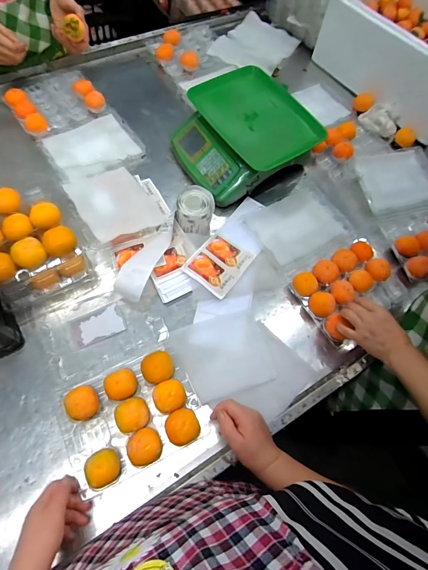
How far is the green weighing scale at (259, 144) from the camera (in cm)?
79.4
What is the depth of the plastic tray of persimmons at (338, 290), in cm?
70.0
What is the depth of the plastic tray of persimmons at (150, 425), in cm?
55.4
